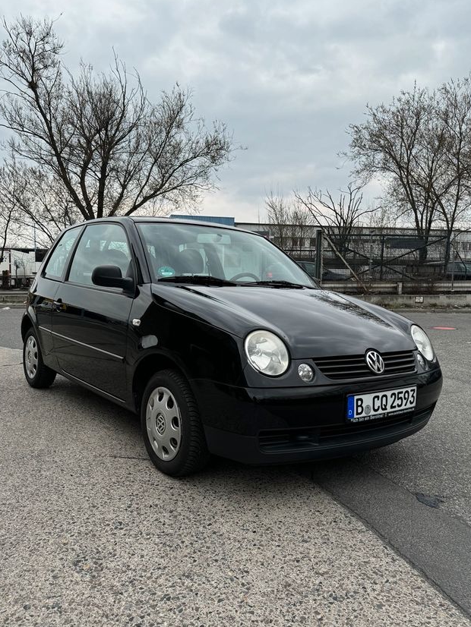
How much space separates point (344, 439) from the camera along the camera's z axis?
8.72ft

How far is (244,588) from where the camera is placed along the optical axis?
78.0 inches

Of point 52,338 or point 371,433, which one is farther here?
point 52,338

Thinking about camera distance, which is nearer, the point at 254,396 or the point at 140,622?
the point at 140,622

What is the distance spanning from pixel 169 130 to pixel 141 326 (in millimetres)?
21733

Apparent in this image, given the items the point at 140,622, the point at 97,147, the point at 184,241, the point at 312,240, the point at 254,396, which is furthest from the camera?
the point at 97,147

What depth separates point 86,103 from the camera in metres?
21.8

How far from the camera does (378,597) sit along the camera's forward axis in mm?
1936

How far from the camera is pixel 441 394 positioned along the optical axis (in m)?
5.10

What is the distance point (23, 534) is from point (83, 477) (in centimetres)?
66

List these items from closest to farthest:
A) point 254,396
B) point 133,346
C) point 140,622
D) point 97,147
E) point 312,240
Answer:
point 140,622 < point 254,396 < point 133,346 < point 312,240 < point 97,147

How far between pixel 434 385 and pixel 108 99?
72.6 feet

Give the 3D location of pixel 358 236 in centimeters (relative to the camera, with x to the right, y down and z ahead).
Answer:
(394, -247, 1673)

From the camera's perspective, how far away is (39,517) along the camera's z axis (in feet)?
8.17

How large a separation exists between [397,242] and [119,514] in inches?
622

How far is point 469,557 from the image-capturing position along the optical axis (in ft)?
7.21

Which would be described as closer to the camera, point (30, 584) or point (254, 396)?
point (30, 584)

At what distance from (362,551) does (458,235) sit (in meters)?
17.1

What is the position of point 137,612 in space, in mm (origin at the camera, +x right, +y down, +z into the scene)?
(-353, 1072, 1827)

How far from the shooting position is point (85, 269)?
4.20 meters

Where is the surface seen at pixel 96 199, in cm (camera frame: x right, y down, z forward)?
(-612, -504, 2286)

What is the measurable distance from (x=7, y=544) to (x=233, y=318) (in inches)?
58.1

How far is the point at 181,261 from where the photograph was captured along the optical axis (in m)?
3.61
